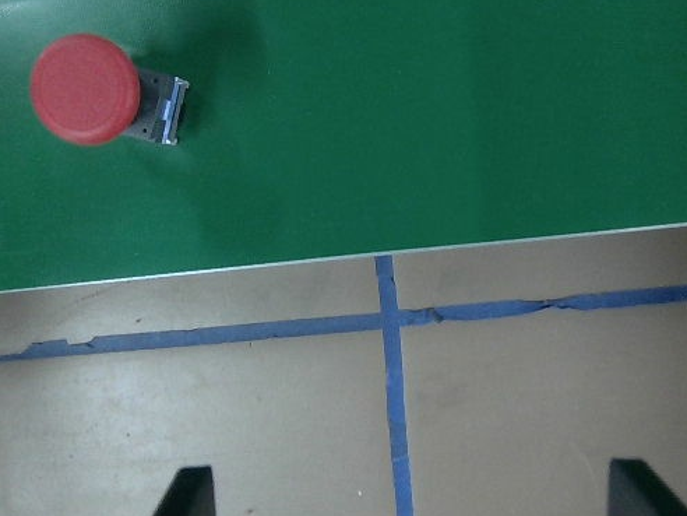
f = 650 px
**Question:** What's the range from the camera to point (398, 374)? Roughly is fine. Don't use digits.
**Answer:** Three hundred eighty-five millimetres

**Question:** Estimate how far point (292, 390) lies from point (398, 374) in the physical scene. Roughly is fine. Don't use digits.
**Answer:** Sixty-four millimetres

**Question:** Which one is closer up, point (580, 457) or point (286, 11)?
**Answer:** Point (286, 11)

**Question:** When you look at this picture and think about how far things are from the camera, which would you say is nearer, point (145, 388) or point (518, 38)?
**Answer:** Point (518, 38)

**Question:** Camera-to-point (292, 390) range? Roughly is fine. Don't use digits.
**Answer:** Three hundred eighty-nine millimetres

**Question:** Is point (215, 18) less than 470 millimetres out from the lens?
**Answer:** Yes

